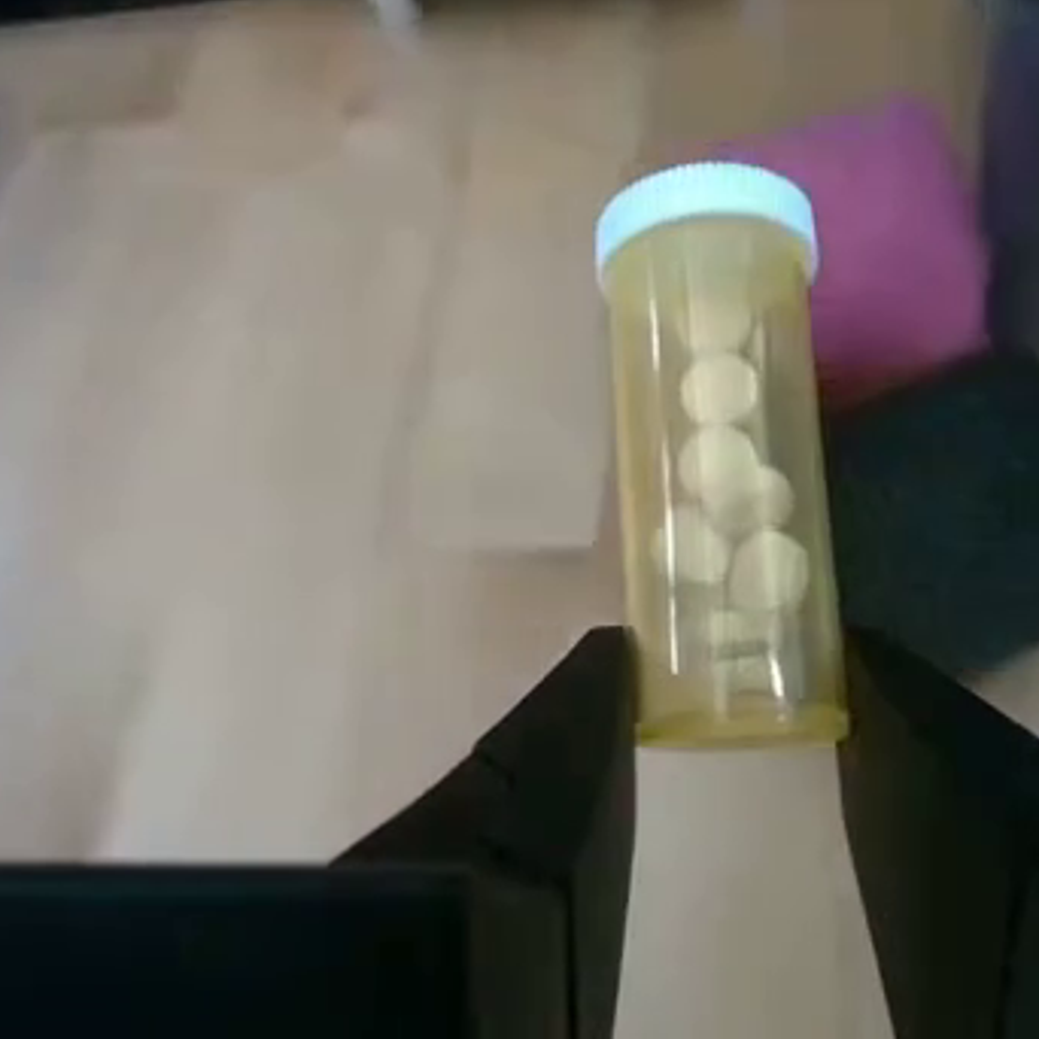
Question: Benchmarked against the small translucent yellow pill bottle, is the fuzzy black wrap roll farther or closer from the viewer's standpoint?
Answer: farther

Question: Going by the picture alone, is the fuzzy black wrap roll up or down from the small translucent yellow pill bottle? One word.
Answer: down

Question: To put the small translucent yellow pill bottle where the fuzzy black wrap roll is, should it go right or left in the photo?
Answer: right

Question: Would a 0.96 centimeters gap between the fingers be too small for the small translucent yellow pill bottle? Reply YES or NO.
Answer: YES

